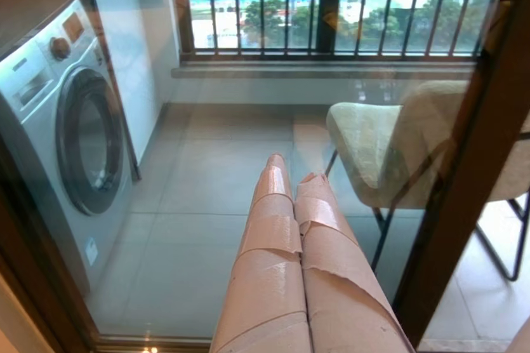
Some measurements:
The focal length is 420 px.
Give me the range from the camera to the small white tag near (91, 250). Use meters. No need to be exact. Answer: 1.04
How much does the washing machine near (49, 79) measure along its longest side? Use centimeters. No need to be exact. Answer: 46
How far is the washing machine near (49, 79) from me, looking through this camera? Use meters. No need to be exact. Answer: 0.72
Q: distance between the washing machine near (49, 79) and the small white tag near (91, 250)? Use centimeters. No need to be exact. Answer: 46
